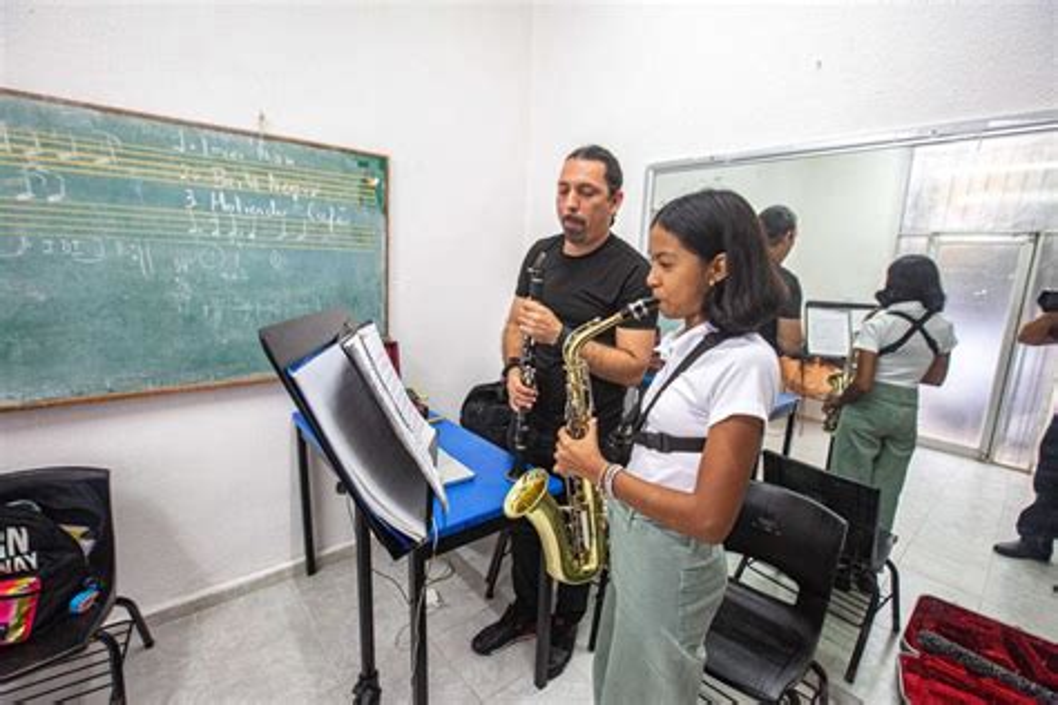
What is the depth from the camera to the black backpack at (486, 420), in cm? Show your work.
Edges: (500, 381), (500, 447)
Real size parallel to the image plane ~ 36.2 cm
Size in pixels = 447 - 381 = 66 px
Focal length ~ 470 px
Distance from the camera = focal length * real size / size in pixels = 470 * 36.2 / 66 = 257.8 cm
